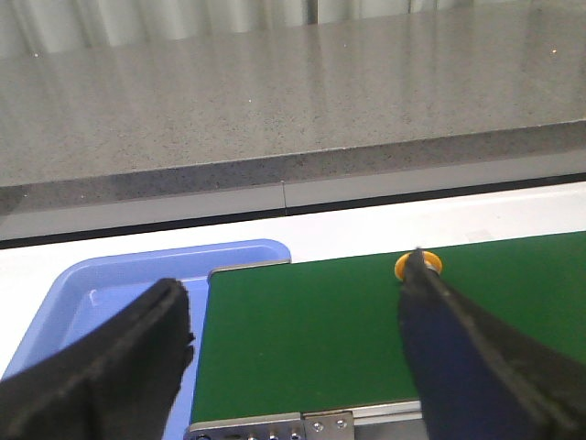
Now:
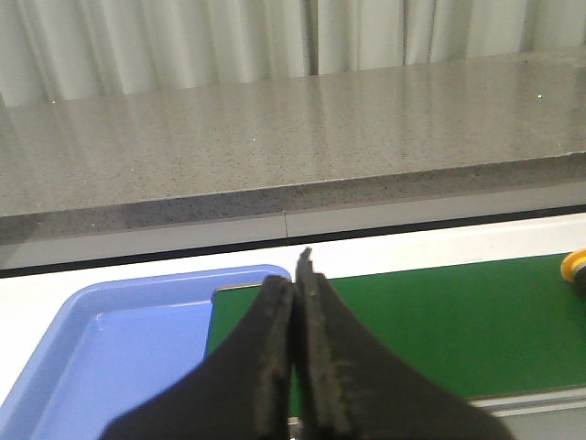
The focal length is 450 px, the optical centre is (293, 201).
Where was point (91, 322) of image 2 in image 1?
[84, 298]
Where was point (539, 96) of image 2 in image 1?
[554, 51]
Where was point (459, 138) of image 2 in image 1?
[468, 100]
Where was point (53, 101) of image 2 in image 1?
[36, 54]
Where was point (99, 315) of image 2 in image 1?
[92, 292]
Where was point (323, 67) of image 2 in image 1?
[323, 14]
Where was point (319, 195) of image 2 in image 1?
[319, 165]
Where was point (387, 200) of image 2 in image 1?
[391, 169]
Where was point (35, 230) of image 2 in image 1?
[21, 202]
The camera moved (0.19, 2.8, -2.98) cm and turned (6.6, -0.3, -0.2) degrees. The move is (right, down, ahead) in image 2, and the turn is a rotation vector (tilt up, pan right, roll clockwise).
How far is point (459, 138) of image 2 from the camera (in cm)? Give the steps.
In image 1: (468, 100)
Lens distortion: small
Corrected for the turn = (468, 100) rotated by (-6.6, 0.3, 0.2) degrees = (468, 154)
Shift in y = 154 − 138 = 16 px
Pixels from centre = 154 − 201 = -47 px
Depth = (focal length × move down − pixels from centre × move ahead) / shift = (450 × 2.8 − (-47) × (-2.98)) / 16 = (1260 − 140.06) / 16 = 1119.94 / 16 = 70.0 cm
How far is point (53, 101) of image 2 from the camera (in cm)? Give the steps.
In image 1: (36, 54)
Lens distortion: small
Corrected for the turn = (36, 54) rotated by (-6.6, 0.3, 0.2) degrees = (47, 109)
Shift in y = 109 − 101 = 8 px, too small to triangulate
Depth ≈ 113.6 cm
